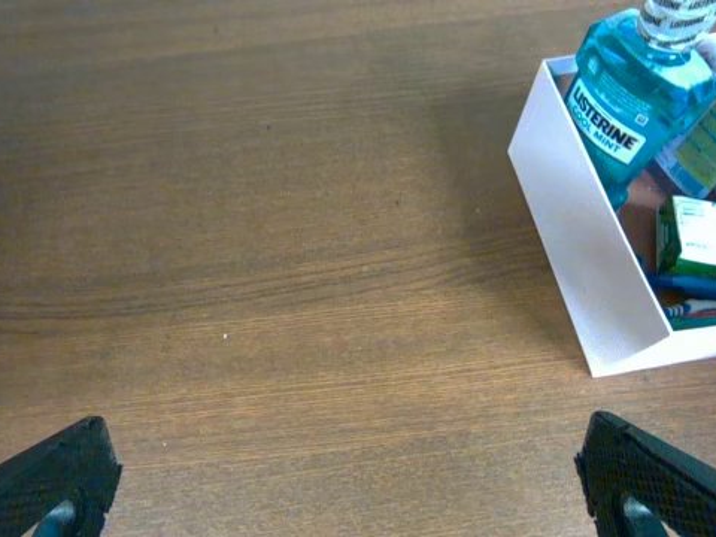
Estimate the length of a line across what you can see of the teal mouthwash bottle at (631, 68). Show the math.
Actual span ≈ 7.6 cm
Endpoints: (590, 30), (693, 124)
Span in pixels = sqrt((693 - 590)^2 + (124 - 30)^2) = 139 px
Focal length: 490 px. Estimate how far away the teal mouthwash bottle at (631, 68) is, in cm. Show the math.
Distance = focal length * actual span / span in pixels = 490 * 7.6 / 139 = 26.8 cm
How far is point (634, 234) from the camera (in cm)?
35.7
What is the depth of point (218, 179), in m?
0.396
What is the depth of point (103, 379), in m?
0.329
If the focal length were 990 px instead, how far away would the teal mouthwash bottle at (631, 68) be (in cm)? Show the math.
Distance = focal length * actual span / span in pixels = 990 * 7.6 / 139 = 54.1 cm
